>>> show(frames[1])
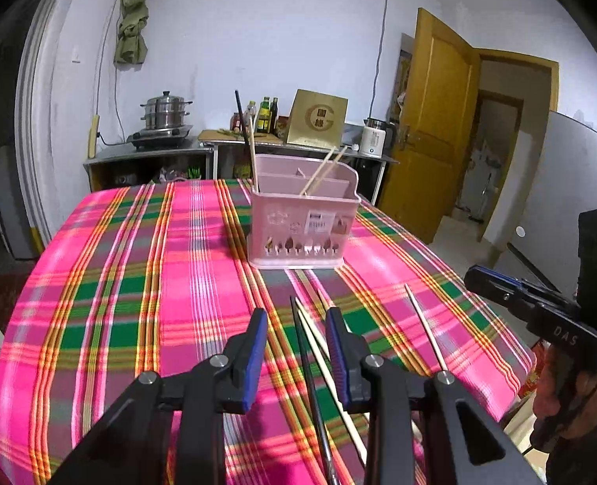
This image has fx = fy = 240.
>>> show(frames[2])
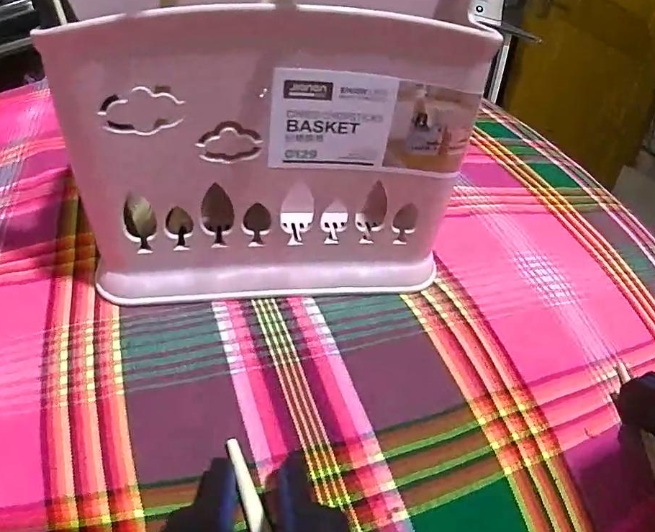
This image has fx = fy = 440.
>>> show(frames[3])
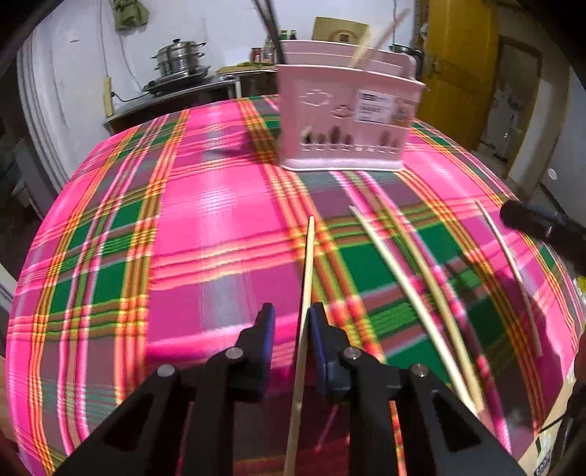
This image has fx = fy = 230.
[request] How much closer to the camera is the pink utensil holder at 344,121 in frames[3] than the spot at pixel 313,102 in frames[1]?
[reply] 91.0cm
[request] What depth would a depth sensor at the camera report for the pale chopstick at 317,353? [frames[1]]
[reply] 22.8cm
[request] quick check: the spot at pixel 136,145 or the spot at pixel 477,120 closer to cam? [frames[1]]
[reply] the spot at pixel 136,145
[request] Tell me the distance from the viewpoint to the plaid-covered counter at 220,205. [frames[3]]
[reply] 18.5cm
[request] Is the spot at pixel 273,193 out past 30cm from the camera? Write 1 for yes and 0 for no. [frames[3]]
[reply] 0
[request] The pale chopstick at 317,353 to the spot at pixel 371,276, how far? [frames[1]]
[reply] 17.1cm
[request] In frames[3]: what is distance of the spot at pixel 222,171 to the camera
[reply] 22.0cm
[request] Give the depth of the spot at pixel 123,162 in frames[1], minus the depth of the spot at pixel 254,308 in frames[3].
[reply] 92.6cm
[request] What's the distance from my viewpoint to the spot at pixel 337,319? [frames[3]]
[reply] 12.4cm
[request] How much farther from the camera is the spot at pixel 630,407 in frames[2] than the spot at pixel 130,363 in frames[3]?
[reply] 4.9cm
